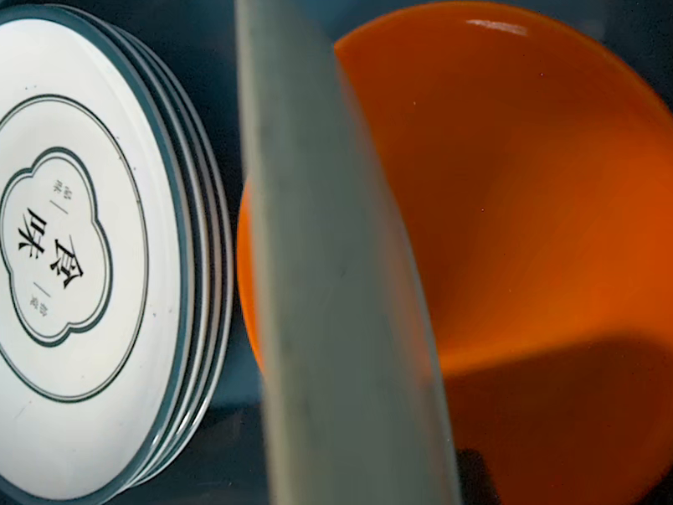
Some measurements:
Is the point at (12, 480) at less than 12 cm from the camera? No.
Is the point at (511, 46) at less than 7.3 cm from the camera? No.
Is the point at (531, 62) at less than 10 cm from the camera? No.
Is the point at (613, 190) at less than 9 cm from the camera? No.
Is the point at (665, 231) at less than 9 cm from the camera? No.
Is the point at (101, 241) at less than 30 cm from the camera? Yes.
